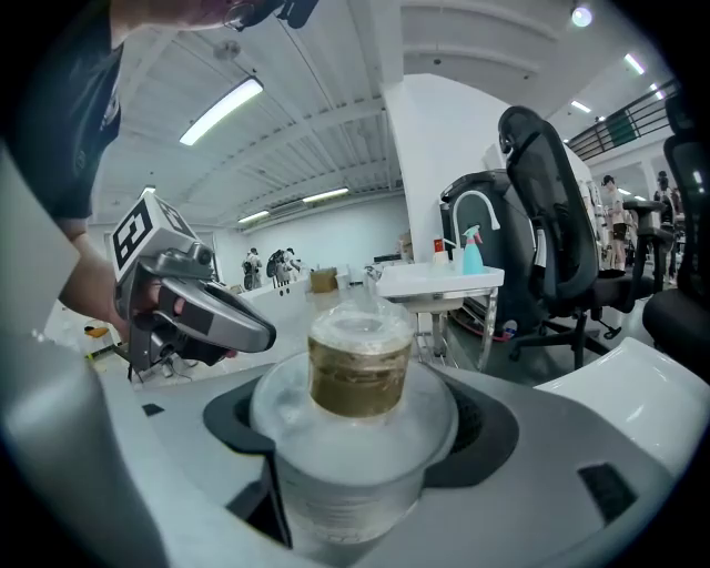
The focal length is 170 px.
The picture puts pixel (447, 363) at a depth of 0.9 m.
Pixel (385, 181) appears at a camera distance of 4.2 m.
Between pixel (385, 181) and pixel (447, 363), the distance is 4.6 m.
